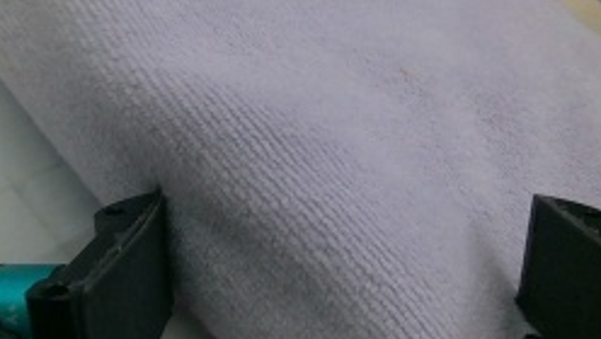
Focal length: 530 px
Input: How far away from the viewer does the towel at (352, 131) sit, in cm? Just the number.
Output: 9.4
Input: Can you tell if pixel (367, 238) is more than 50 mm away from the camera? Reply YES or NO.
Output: YES
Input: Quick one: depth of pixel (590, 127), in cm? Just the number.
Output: 18.4
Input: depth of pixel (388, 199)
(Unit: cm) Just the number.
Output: 8.7
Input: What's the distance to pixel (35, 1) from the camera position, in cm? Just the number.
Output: 8.4
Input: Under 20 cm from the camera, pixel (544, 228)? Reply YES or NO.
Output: YES
